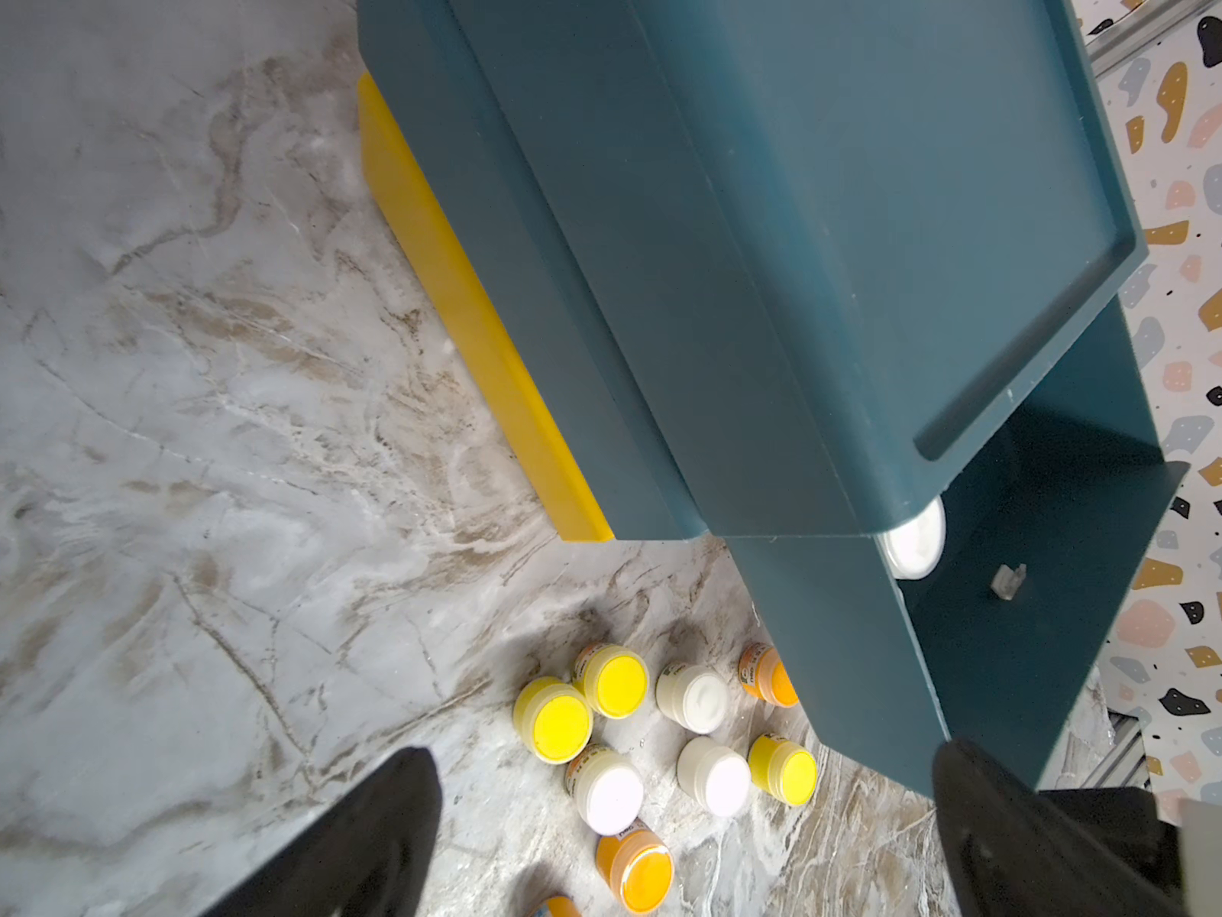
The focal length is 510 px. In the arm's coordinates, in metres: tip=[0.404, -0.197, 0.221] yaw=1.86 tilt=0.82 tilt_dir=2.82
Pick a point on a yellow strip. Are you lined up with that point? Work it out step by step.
Yellow strip: at (395, 176)
Where the gripper would land if lowered straight down: (479, 644)
Offset right in the picture ≈ -0.057 m
Offset up in the picture ≈ 0.189 m
Picture right, in the arm's axes = (cos(yaw), sin(yaw)) = (cos(1.86), sin(1.86)) = (-0.285, 0.958)
Picture up, in the arm's axes = (-sin(yaw), cos(yaw)) = (-0.958, -0.285)
Move = offset right × picture right + offset up × picture up = -0.057 × (-0.285, 0.958) + 0.189 × (-0.958, -0.285) = (-0.165, -0.108) m
Target = tip + move = (0.404, -0.197) + (-0.165, -0.108) = (0.239, -0.305) m
Distance to move = √((-0.165)² + (-0.108)²) = 0.197 m
Lined up (within 0.02 m)? 0.197 ≥ 0.02, so no
